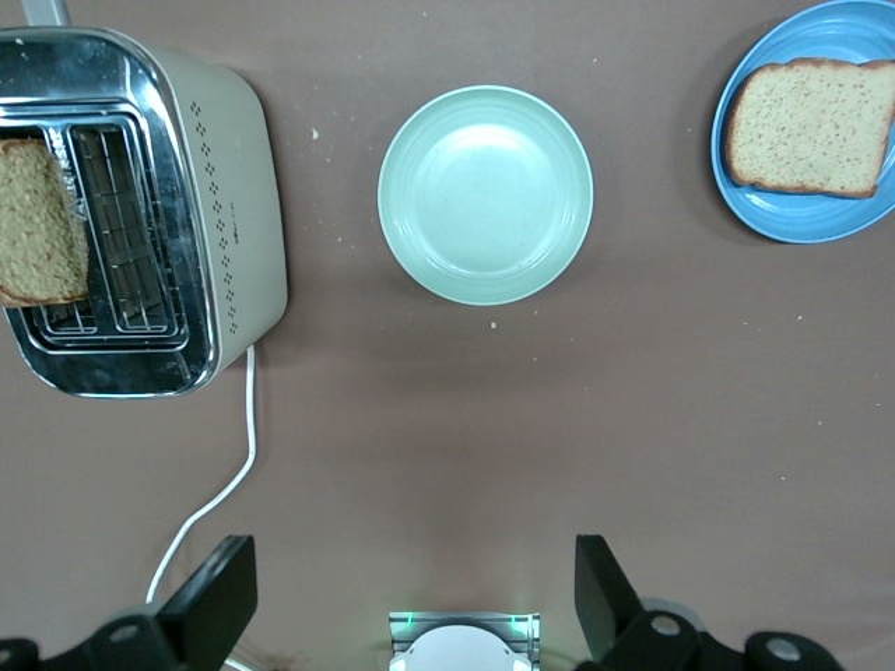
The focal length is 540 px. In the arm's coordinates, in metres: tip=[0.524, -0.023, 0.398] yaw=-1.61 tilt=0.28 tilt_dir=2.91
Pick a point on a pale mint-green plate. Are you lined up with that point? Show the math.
Pale mint-green plate: pixel (485, 181)
Where the gripper would land: (463, 258)
Offset right in the picture ≈ 0.021 m
Offset up in the picture ≈ 0.074 m
Picture right, in the arm's axes = (cos(yaw), sin(yaw)) = (cos(-1.61), sin(-1.61)) = (-0.039, -0.999)
Picture up, in the arm's axes = (-sin(yaw), cos(yaw)) = (0.999, -0.039)
Move = offset right × picture right + offset up × picture up = 0.021 × (-0.039, -0.999) + 0.074 × (0.999, -0.039) = (0.073, -0.024) m
Goal = tip + move = (0.524, -0.023) + (0.073, -0.024) = (0.597, -0.047) m
Distance to move = √(0.073² + (-0.024)²) = 0.077 m
Lined up (within 0.02 m)? 0.077 ≥ 0.02, so no
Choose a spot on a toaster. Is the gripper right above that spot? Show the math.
Toaster: pixel (154, 133)
Where the gripper would land: (463, 258)
Offset right in the picture ≈ -0.191 m
Offset up in the picture ≈ 0.122 m
Picture right, in the arm's axes = (cos(yaw), sin(yaw)) = (cos(-1.61), sin(-1.61)) = (-0.039, -0.999)
Picture up, in the arm's axes = (-sin(yaw), cos(yaw)) = (0.999, -0.039)
Move = offset right × picture right + offset up × picture up = -0.191 × (-0.039, -0.999) + 0.122 × (0.999, -0.039) = (0.129, 0.186) m
Goal = tip + move = (0.524, -0.023) + (0.129, 0.186) = (0.653, 0.163) m
Distance to move = √(0.129² + 0.186²) = 0.226 m
Lined up (within 0.02 m)? 0.226 ≥ 0.02, so no
